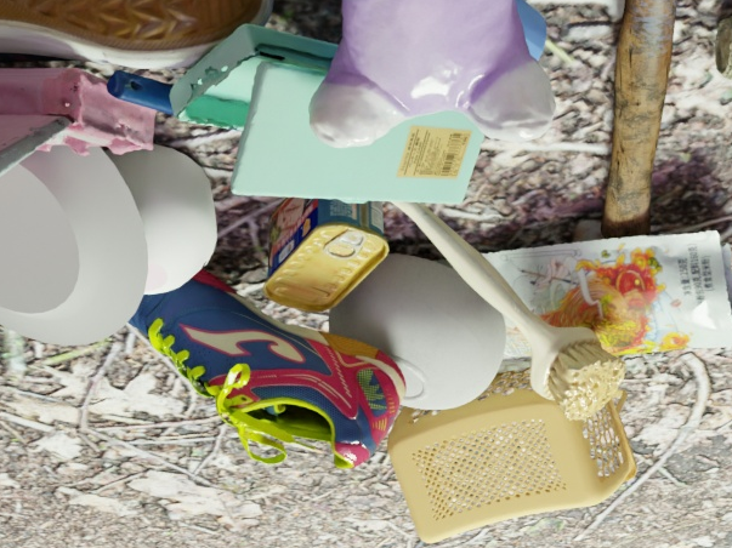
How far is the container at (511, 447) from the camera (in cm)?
95.3
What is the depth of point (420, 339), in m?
0.781
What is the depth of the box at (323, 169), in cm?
59.7
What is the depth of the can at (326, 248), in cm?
73.7
